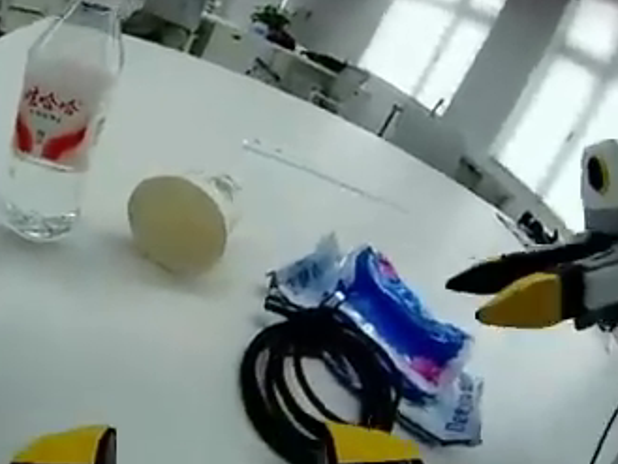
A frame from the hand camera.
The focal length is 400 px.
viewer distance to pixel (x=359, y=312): 32.4cm
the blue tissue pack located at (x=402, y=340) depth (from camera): 32.5cm
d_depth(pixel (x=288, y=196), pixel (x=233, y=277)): 18.5cm
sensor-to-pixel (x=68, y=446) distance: 7.7cm
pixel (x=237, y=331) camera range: 25.8cm
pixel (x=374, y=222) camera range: 58.1cm
